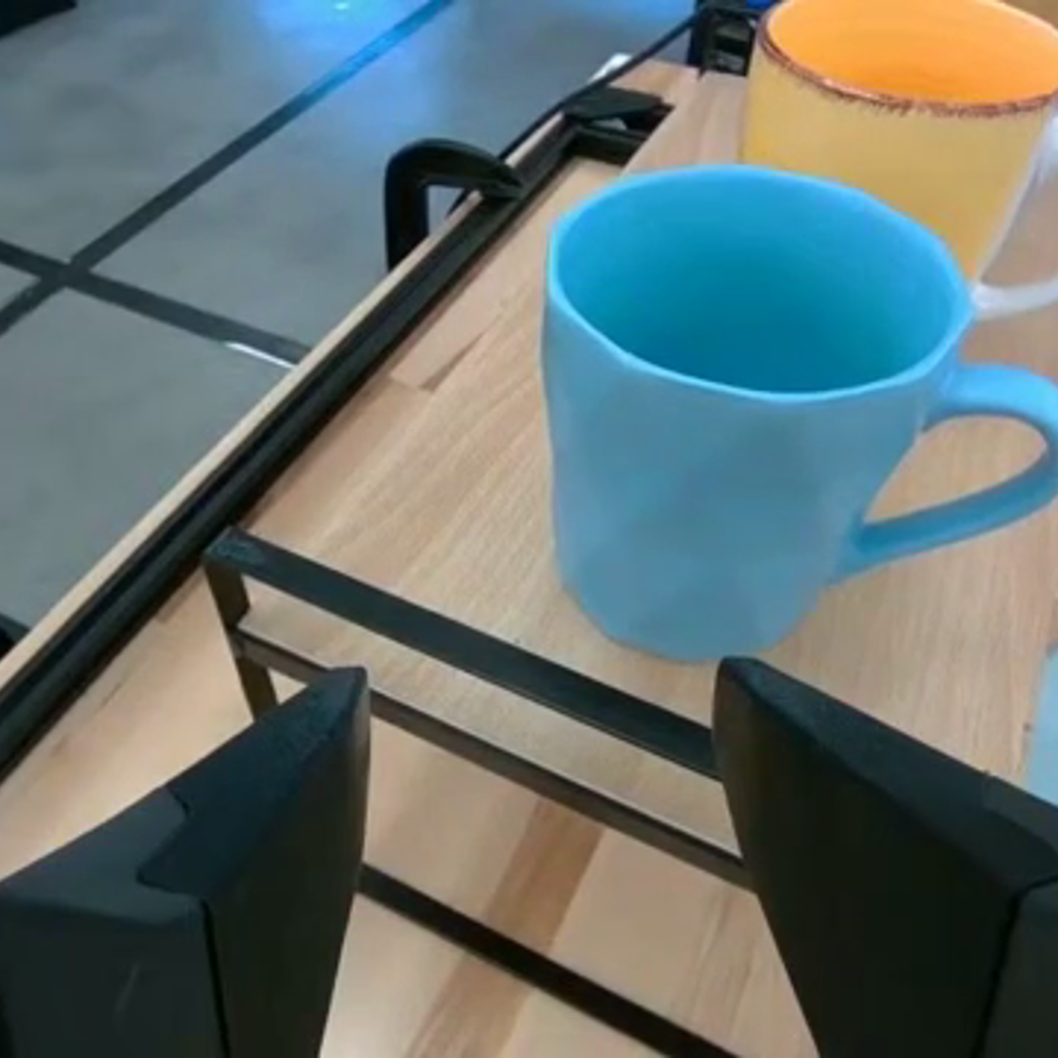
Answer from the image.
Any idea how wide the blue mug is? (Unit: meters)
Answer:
Roughly 0.096 meters.
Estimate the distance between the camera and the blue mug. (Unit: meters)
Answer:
Estimated at 0.235 meters.
